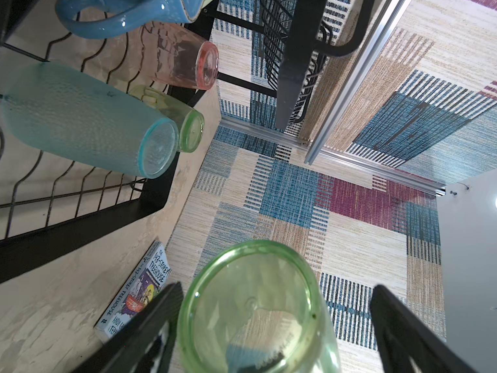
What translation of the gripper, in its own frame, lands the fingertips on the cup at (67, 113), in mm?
It's 172 mm left, 48 mm up and 117 mm forward in the gripper's frame.
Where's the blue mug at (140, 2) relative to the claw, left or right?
From what I can see, left.
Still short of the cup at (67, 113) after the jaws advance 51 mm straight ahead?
Yes.
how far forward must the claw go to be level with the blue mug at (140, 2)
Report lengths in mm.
It's 157 mm.
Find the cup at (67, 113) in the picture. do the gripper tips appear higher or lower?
The gripper tips are lower in the picture.
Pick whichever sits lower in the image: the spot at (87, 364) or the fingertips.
The spot at (87, 364) is lower in the image.
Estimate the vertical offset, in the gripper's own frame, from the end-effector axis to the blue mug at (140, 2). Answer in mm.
It's 124 mm up in the gripper's frame.
